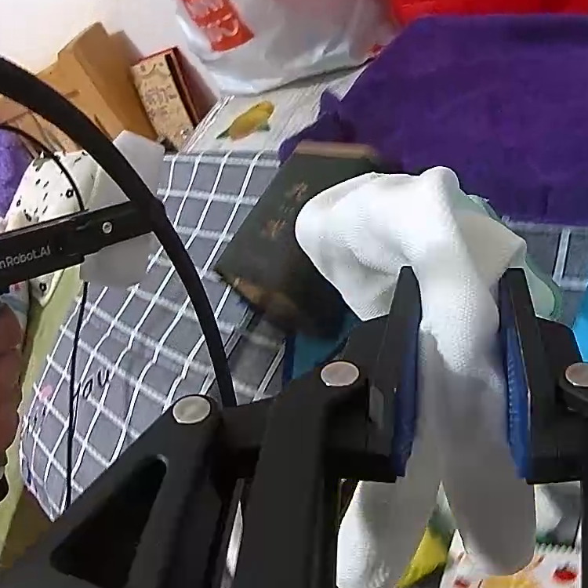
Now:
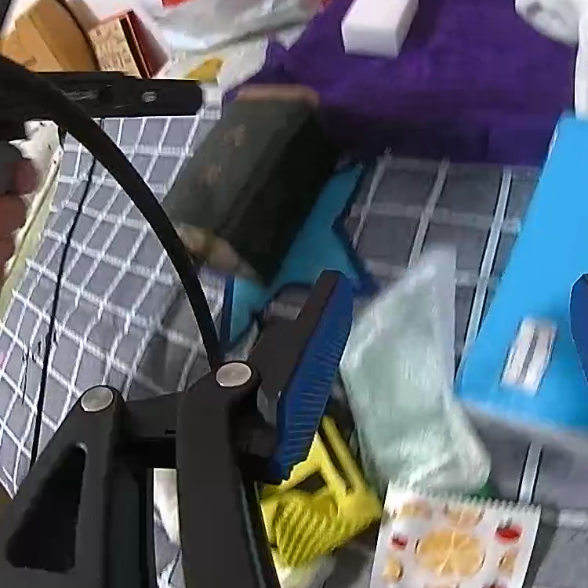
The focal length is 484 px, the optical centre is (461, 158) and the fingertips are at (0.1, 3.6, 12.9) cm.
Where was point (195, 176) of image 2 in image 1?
[256, 231]
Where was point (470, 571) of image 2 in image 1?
out of view
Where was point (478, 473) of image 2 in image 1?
[544, 521]
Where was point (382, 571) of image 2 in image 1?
out of view
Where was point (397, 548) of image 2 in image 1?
out of view
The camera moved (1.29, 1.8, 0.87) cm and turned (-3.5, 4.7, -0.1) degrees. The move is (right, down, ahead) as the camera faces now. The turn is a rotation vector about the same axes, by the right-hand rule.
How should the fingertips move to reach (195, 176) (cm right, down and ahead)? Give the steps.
Same point in image 1: (256, 231)
Lens distortion: too large to triangulate
Depth by eye ≈ 27.5 cm
Right of the camera ≈ -17.0 cm
Down from the camera ≈ 1.1 cm
Offset = (right, down, depth) - fingertips = (-17.0, 1.1, 27.5) - (0.1, 3.6, 12.9) = (-17.1, -2.5, 14.6) cm
Between the fingers? no
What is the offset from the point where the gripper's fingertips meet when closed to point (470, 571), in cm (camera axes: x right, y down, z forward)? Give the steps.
Same point in image 1: out of view, so can't triangulate
Depth by eye ≈ 14.4 cm
Right of the camera ≈ 0.3 cm
Down from the camera ≈ 16.9 cm
Offset = (right, down, depth) - fingertips = (0.3, 16.9, 14.4) - (0.1, 3.6, 12.9) = (0.2, 13.3, 1.5) cm
Between the fingers? no
